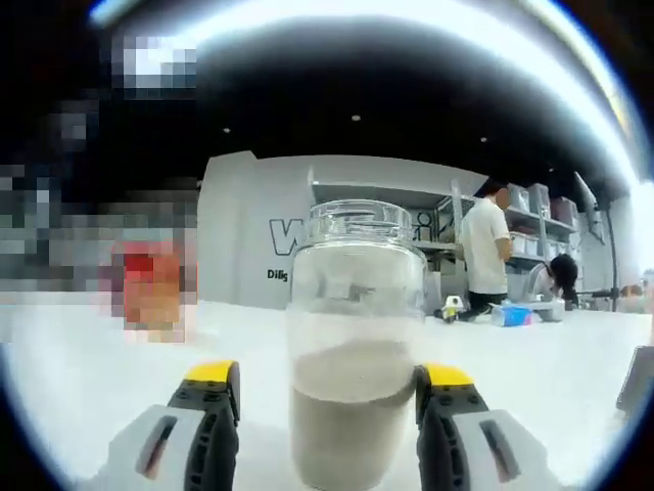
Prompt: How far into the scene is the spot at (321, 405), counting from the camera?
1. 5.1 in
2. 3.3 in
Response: 2.

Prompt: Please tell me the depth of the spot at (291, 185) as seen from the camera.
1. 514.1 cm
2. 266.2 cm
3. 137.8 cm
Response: 2.

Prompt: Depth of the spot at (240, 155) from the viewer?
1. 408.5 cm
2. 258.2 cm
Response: 2.

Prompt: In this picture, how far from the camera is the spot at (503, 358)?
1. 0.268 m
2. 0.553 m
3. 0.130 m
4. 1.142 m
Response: 1.

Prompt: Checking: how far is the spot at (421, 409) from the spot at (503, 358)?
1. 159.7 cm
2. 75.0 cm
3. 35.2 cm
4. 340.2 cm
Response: 3.

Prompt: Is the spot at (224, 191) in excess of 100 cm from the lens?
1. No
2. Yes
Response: 2.

